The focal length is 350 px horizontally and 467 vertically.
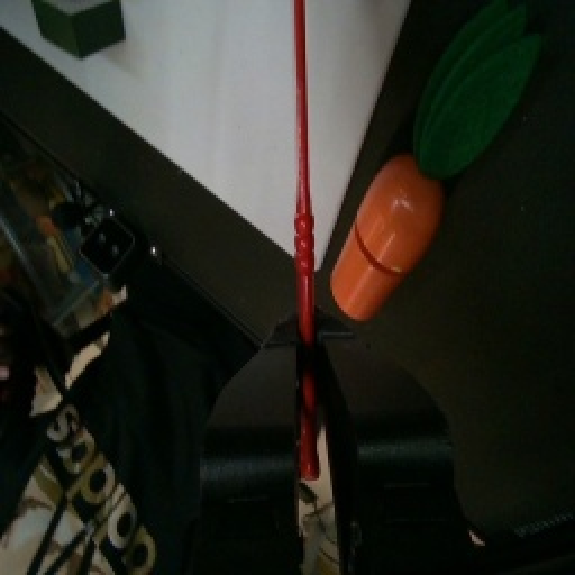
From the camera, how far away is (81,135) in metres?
0.34

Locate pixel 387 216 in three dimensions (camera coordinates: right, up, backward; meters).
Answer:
(0.047, 0.026, -0.167)

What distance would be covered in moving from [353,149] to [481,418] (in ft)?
0.52

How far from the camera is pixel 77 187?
0.39 m

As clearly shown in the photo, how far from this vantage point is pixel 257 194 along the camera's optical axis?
24.7cm

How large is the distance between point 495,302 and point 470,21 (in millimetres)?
109

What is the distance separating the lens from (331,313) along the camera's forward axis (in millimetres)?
263

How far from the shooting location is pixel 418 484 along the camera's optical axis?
71mm

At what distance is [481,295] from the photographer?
0.19 meters

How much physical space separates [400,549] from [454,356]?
177 mm

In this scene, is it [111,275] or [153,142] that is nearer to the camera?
[153,142]

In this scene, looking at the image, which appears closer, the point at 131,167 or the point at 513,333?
the point at 513,333

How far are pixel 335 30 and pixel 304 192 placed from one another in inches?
3.73

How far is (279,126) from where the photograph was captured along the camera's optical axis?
211 mm

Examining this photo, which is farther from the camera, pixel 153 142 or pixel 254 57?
pixel 153 142

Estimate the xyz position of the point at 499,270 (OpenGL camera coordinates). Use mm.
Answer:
(108, 7, -180)

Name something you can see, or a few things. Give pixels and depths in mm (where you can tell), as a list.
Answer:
- red knife (299, 203)
- toy carrot (378, 245): 174 mm

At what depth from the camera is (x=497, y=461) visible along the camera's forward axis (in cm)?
24.0
